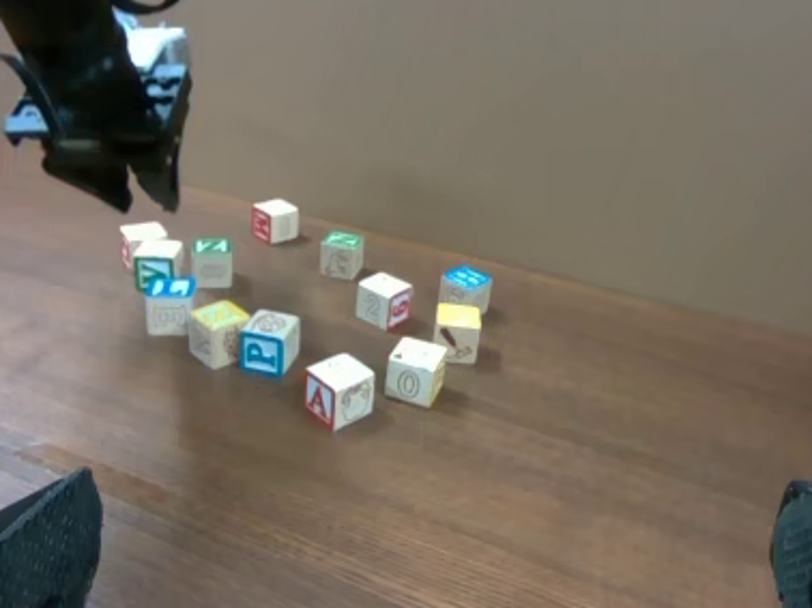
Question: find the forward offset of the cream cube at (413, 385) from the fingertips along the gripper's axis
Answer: The cream cube at (413, 385) is 285 mm ahead.

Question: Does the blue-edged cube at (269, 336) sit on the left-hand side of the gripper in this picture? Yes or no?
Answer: Yes.

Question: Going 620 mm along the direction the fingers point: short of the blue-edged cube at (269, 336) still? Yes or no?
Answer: No.

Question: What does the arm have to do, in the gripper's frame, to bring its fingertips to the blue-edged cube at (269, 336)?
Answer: Shift 107 mm to the left, 153 mm down and 302 mm forward.

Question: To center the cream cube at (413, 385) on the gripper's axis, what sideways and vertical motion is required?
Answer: The sideways and vertical offset from the gripper's axis to the cream cube at (413, 385) is 17 mm to the left and 178 mm down.

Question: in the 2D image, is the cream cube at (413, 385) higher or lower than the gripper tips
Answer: The cream cube at (413, 385) is higher in the 2D image.

